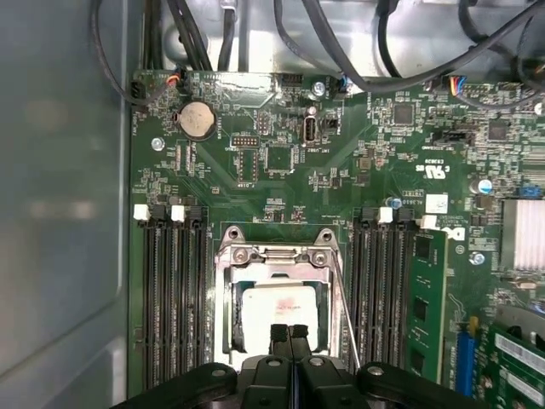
[INFO] camera-to-motherboard at (281, 152) distance (mm): 201
[INFO] measured depth of the chip at (272, 310) (mm): 195
[INFO] Distance (the motherboard at (281, 152), the point at (272, 46)) (mm): 71
[INFO] Distance (the point at (193, 313), the chip at (272, 310)) (mm): 48
